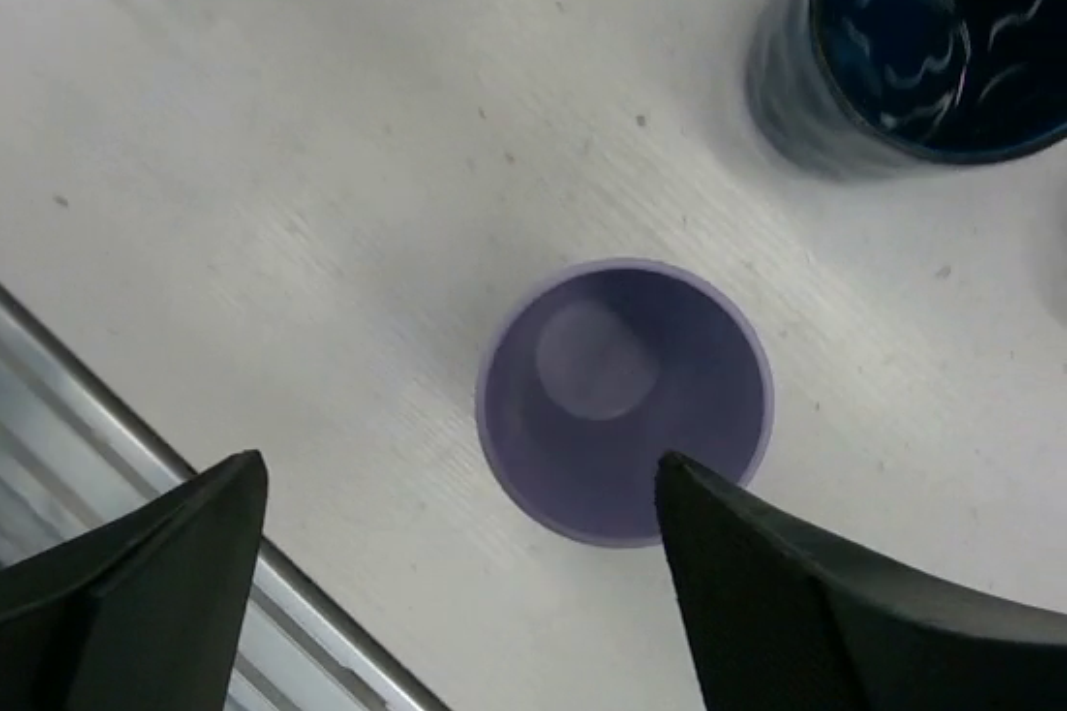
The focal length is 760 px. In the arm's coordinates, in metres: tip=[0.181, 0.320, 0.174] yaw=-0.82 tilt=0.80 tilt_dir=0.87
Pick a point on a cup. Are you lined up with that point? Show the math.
Cup: at (626, 363)
Spot straight below the gripper: (486, 396)
Gap right in the image ≈ 0.047 m
Gap up in the image ≈ 0.001 m
Image right, in the arm's axes = (cos(yaw), sin(yaw)) = (cos(-0.82), sin(-0.82)) = (0.682, -0.731)
Image up, in the arm's axes = (-sin(yaw), cos(yaw)) = (0.731, 0.682)
Move = gap right × image right + gap up × image up = 0.047 × (0.682, -0.731) + 0.001 × (0.731, 0.682) = (0.033, -0.034) m
New position = tip + move = (0.181, 0.320) + (0.033, -0.034) = (0.214, 0.286) m
Length of the move = √(0.033² + (-0.034)²) = 0.047 m
Lined up (within 0.02 m)? 0.047 ≥ 0.02, so no
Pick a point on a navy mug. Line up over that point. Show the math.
Navy mug: at (909, 47)
Spot straight below the gripper: (486, 396)
Gap right in the image ≈ 0.145 m
Gap up in the image ≈ 0.118 m
Image right, in the arm's axes = (cos(yaw), sin(yaw)) = (cos(-0.82), sin(-0.82)) = (0.682, -0.731)
Image up, in the arm's axes = (-sin(yaw), cos(yaw)) = (0.731, 0.682)
Move = gap right × image right + gap up × image up = 0.145 × (0.682, -0.731) + 0.118 × (0.731, 0.682) = (0.185, -0.026) m
New position = tip + move = (0.181, 0.320) + (0.185, -0.026) = (0.366, 0.294) m
Length of the move = √(0.185² + (-0.026)²) = 0.187 m
Lined up already (within 0.02 m)? 0.187 ≥ 0.02, so no
